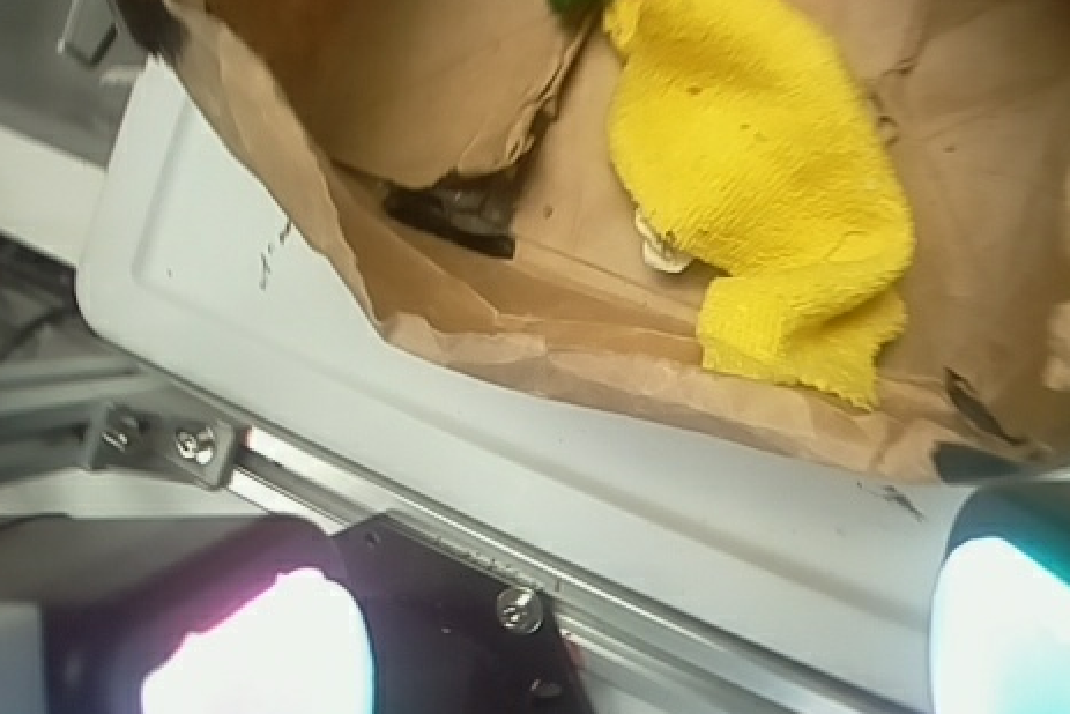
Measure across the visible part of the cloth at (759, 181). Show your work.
True size ≈ 7.0 cm
Edge pixels: (652, 231), (876, 128)
Size in pixels = √((876 − 652)² + (231 − 128)²) = 247 px
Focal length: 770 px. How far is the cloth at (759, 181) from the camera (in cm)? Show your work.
Distance = focal length × true size / size in pixels = 770 × 7.0 / 247 = 21.8 cm
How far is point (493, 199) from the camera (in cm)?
26.5
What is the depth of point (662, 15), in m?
0.21
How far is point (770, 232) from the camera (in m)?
0.22
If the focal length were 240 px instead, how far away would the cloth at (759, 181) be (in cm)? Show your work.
Distance = focal length × true size / size in pixels = 240 × 7.0 / 247 = 6.8 cm
